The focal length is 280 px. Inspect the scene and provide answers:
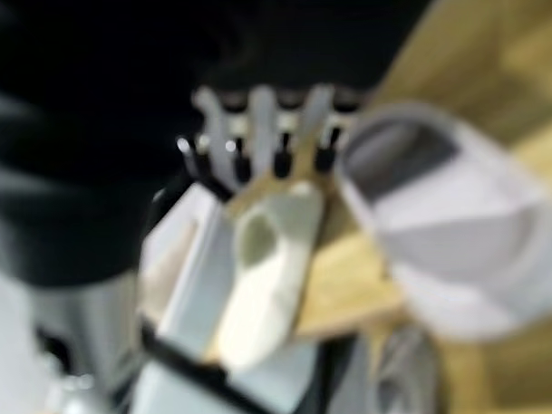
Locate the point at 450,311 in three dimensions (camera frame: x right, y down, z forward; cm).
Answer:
(7.2, 4.4, 12.2)

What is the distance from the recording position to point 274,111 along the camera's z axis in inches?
9.19

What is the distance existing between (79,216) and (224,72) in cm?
6.7

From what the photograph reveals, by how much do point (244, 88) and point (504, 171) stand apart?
0.402ft

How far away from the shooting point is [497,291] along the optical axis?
116mm

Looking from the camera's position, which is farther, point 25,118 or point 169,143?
point 169,143

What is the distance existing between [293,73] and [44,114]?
0.190 ft

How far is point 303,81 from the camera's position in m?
0.08

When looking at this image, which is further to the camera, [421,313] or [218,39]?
[421,313]

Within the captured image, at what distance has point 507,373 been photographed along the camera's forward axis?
21.9 cm

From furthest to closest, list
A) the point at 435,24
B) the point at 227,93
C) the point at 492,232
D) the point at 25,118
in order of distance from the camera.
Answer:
the point at 435,24
the point at 492,232
the point at 227,93
the point at 25,118

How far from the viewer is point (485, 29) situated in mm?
172

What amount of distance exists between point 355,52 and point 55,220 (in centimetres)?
10.3

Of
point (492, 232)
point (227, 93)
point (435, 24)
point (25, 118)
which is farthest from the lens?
point (435, 24)

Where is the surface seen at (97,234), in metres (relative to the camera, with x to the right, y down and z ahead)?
(-0.065, 0.010, 0.101)

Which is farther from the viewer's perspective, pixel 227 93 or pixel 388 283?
pixel 388 283

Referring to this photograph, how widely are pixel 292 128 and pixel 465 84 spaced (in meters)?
0.12

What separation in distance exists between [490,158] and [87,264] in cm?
18.2

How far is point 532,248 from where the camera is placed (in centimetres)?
11.4

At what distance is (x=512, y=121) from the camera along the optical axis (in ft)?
0.50

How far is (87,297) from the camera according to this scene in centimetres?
11.6

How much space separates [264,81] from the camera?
3.09 inches

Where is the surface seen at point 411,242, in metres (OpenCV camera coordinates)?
(0.068, 0.018, 0.148)
